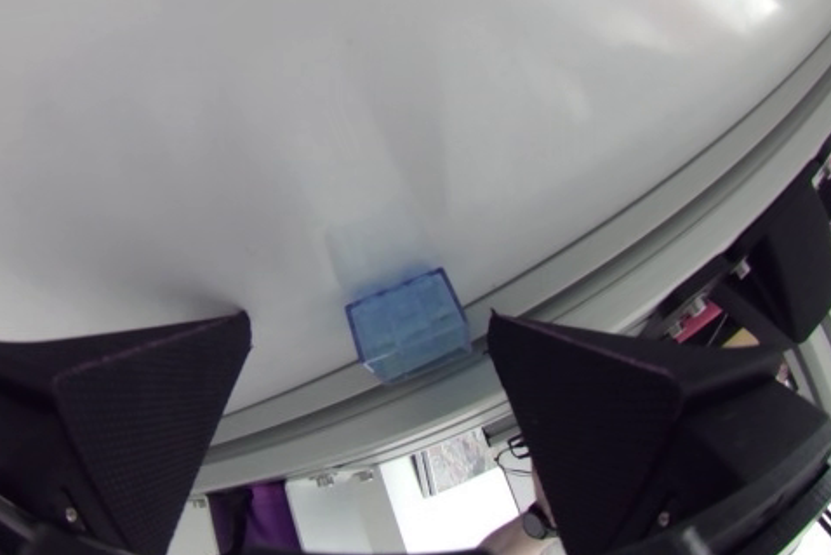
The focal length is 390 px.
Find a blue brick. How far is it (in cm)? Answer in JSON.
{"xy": [411, 324], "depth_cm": 10.9}
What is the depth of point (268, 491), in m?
0.161
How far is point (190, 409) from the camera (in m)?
0.073
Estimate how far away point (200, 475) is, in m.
0.167
